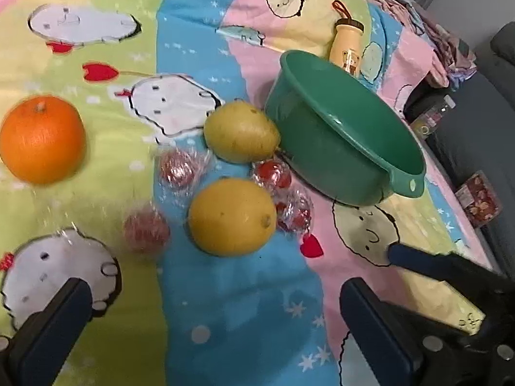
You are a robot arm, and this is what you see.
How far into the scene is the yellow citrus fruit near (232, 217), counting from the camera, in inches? 6.8 in
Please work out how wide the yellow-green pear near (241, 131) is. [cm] 6.0 cm
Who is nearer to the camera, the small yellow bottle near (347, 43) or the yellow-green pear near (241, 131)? the yellow-green pear
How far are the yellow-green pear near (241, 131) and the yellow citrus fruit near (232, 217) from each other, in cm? 9.1 cm
